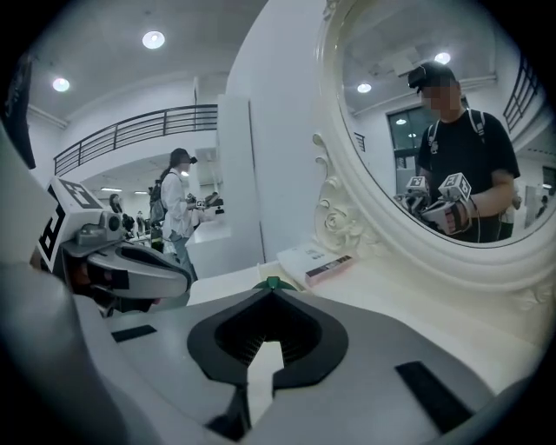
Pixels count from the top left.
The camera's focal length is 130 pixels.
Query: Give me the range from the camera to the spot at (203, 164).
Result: Around 2678 mm.
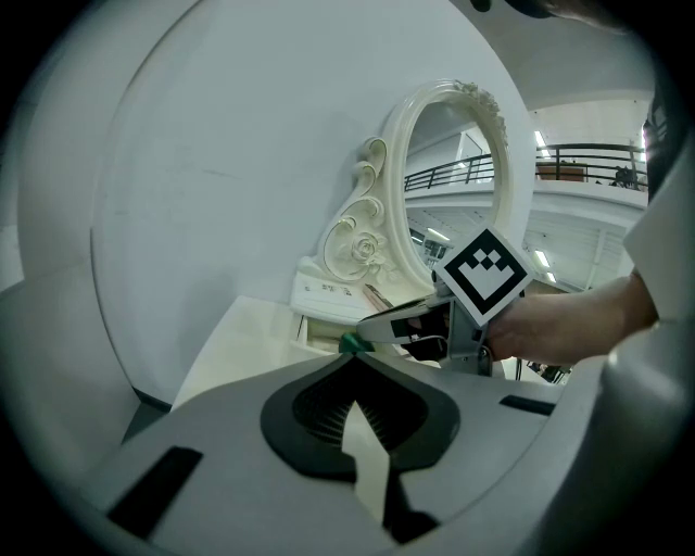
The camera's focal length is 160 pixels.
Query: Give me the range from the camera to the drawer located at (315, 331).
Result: Around 275 mm.
